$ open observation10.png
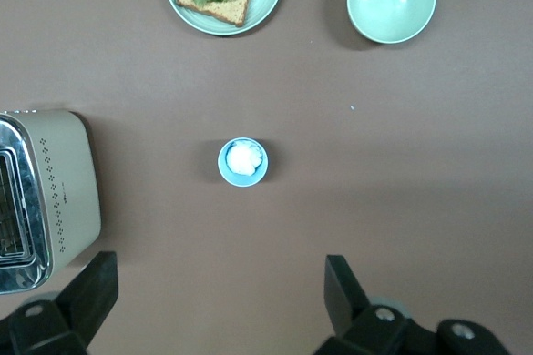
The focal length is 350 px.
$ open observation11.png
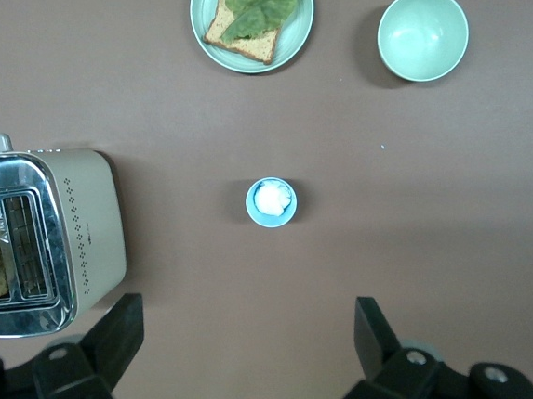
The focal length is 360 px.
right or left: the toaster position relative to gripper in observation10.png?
left

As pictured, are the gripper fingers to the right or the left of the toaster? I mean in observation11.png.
right

